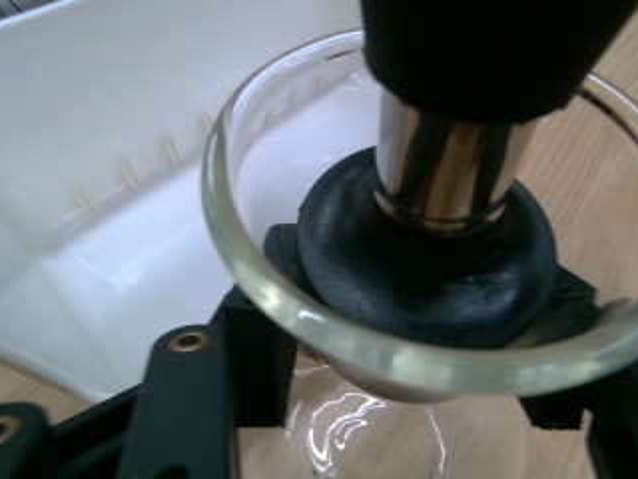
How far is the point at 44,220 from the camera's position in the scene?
213 millimetres

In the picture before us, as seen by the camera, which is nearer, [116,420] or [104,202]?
[116,420]

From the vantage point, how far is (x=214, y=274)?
0.676 ft

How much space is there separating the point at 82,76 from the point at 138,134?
0.036 metres

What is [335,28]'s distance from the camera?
0.279 meters

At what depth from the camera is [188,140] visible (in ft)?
0.795

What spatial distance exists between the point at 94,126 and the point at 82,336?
0.315ft

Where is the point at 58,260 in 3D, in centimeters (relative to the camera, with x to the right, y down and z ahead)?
(-12.3, 1.0, 21.5)

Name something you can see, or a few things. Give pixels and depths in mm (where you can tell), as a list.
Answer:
- white tub (58, 200): 215 mm
- black rubber stopper (429, 278)
- clear glass flask (260, 290)

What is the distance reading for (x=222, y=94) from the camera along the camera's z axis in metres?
0.245

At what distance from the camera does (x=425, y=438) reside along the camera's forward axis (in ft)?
0.527

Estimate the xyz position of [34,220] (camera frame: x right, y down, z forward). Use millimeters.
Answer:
(-130, -9, 209)

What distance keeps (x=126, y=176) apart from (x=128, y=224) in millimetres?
26

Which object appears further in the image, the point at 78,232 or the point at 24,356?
the point at 78,232

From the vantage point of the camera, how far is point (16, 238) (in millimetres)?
202

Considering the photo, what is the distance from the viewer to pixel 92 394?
125 millimetres

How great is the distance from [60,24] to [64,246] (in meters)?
0.099

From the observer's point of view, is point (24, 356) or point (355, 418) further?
point (355, 418)
